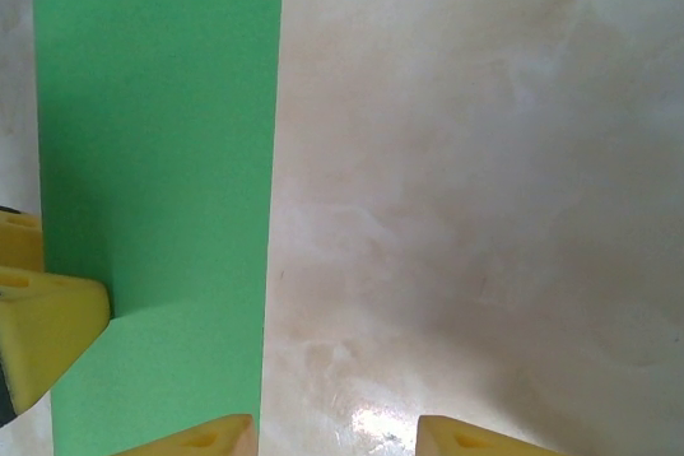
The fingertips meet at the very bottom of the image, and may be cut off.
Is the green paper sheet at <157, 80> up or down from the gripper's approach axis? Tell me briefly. Go up.
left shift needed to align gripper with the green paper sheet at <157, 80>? Yes.
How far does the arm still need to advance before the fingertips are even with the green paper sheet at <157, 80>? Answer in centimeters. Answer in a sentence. For the fingertips to be even with the green paper sheet at <157, 80>, the arm must advance 8.9cm.
